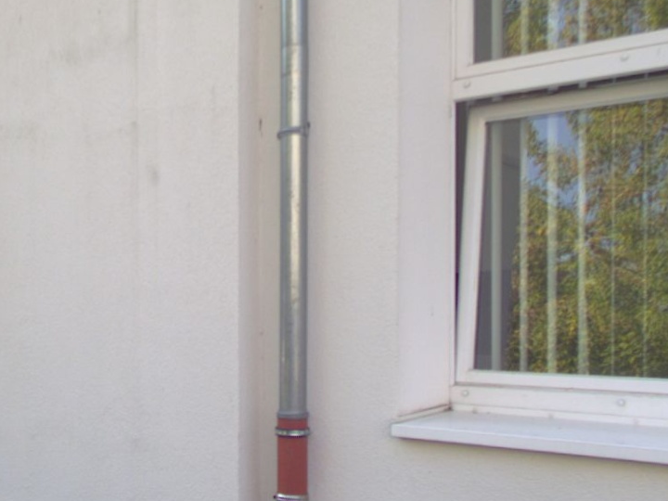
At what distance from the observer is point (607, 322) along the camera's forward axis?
3.34 meters

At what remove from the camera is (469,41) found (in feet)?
11.7

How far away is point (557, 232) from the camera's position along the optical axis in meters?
3.63

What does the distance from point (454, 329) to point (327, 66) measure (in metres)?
1.03

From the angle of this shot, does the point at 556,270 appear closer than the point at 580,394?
No

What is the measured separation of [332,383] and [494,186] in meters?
0.97

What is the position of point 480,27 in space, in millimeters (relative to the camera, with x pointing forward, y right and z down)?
(3543, 513, -779)

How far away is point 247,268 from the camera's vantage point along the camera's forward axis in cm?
344

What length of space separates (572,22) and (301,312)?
134 cm

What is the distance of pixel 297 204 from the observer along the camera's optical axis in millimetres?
3519

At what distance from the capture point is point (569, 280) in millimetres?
3586

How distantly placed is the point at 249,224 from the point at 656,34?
1.50 metres

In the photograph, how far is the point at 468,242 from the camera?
356 cm

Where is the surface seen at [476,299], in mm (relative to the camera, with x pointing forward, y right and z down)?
(3567, 519, 181)

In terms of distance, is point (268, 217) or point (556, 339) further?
point (268, 217)

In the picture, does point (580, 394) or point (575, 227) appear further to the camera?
point (575, 227)

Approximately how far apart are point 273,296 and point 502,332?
2.78ft

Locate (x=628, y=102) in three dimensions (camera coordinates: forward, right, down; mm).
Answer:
(3516, 1020, -499)

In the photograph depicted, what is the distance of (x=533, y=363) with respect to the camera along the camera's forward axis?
11.2 ft

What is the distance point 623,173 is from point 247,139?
1.33 m

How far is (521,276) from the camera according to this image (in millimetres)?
3686
